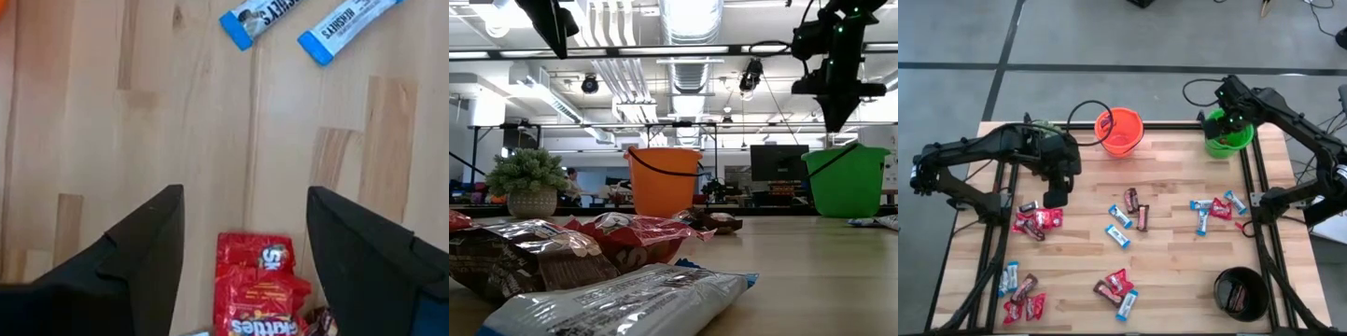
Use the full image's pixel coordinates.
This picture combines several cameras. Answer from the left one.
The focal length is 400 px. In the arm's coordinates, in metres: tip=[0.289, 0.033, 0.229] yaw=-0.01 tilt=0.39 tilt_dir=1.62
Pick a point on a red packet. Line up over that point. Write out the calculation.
Red packet: at (253, 301)
Going straight down, the gripper lands at: (231, 167)
Error right in the picture ≈ 0.018 m
Error up in the picture ≈ -0.110 m
Picture right, in the arm's axes = (cos(yaw), sin(yaw)) = (cos(-0.01), sin(-0.01)) = (1.000, -0.010)
Picture up, in the arm's axes = (-sin(yaw), cos(yaw)) = (0.010, 1.000)
Move = error right × picture right + error up × picture up = 0.018 × (1.000, -0.010) + (-0.110) × (0.010, 1.000) = (0.017, -0.110) m
New position = tip + move = (0.289, 0.033) + (0.017, -0.110) = (0.306, -0.077) m
Length of the move = √(0.017² + (-0.110)²) = 0.111 m
Lined up to begin with (within 0.02 m)? 0.111 ≥ 0.02, so no
